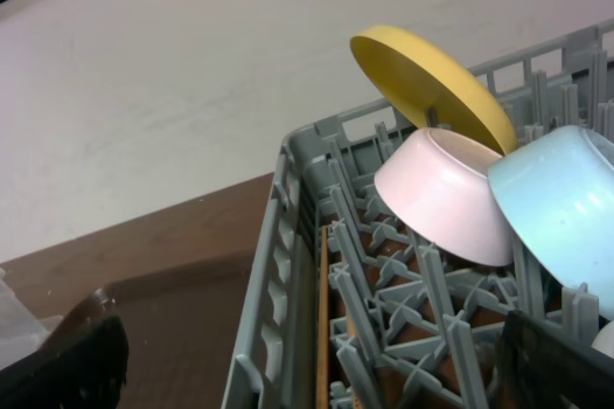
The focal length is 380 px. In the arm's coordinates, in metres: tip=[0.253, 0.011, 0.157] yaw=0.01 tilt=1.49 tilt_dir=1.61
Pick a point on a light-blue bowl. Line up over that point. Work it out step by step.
Light-blue bowl: pixel (593, 215)
Spot straight below the gripper: below the picture
Error right in the picture ≈ 0.122 m
Error up in the picture ≈ 0.090 m
Picture right, in the arm's axes = (cos(yaw), sin(yaw)) = (cos(0.01), sin(0.01)) = (1.000, 0.010)
Picture up, in the arm's axes = (-sin(yaw), cos(yaw)) = (-0.010, 1.000)
Move = error right × picture right + error up × picture up = 0.122 × (1.000, 0.010) + 0.090 × (-0.010, 1.000) = (0.121, 0.091) m
New position = tip + move = (0.253, 0.011) + (0.121, 0.091) = (0.374, 0.102) m
Distance to move = √(0.121² + 0.091²) = 0.151 m
Lined up already (within 0.02 m)? 0.151 ≥ 0.02, so no
